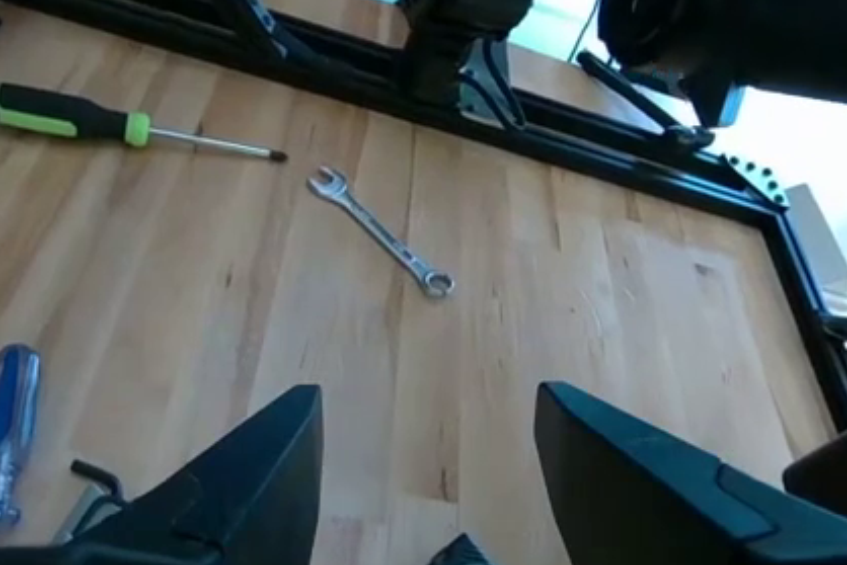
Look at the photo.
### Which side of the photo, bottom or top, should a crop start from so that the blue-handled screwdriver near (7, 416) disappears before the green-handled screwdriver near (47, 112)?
bottom

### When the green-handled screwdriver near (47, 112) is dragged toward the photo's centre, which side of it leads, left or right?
right

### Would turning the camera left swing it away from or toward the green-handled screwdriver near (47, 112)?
toward

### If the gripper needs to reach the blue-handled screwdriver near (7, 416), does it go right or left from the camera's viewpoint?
left

